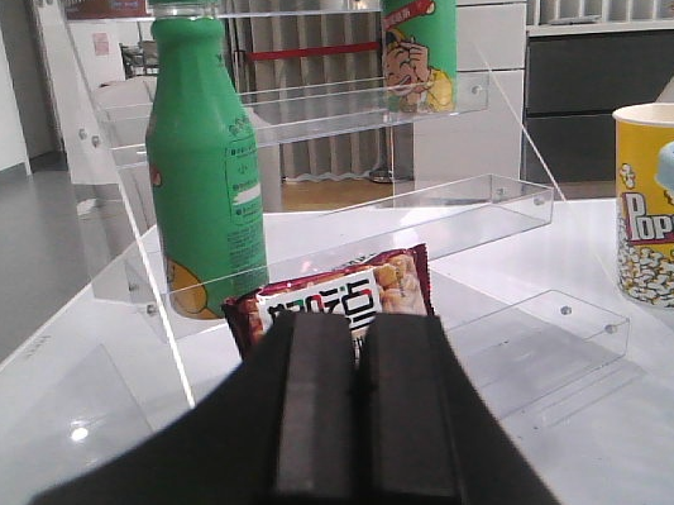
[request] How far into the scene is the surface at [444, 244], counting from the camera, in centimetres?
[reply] ~47 cm.
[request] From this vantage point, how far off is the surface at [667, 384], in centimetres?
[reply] ~47 cm.
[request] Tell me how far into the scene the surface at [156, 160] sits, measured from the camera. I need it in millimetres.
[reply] ~367 mm.
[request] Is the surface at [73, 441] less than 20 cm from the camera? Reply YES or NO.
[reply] NO.
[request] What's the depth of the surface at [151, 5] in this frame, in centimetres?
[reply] ~35 cm.
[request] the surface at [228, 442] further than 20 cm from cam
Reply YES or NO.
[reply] NO.
